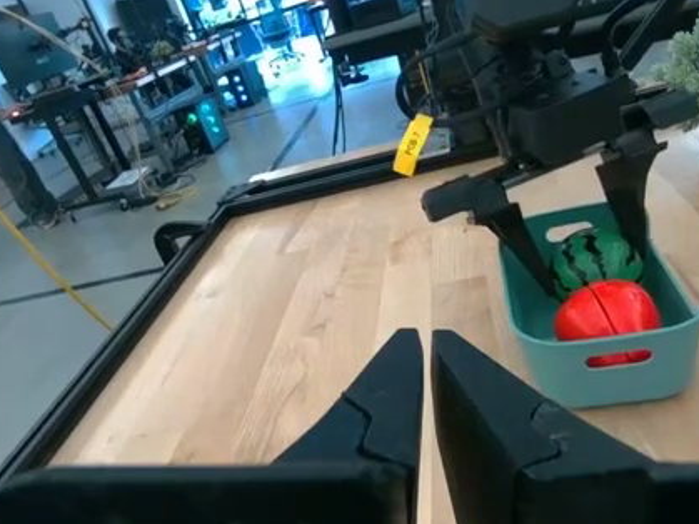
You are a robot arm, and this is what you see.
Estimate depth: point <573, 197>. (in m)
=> It's roughly 0.535 metres from the lens.
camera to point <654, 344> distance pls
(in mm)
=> Around 266 millimetres.
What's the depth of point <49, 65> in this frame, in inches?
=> Its depth is about 149.7 inches.
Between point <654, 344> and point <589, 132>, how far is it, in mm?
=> Approximately 118 millimetres.
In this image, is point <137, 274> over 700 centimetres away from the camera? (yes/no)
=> no
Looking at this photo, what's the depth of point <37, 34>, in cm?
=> Roughly 373.5 centimetres from the viewpoint.
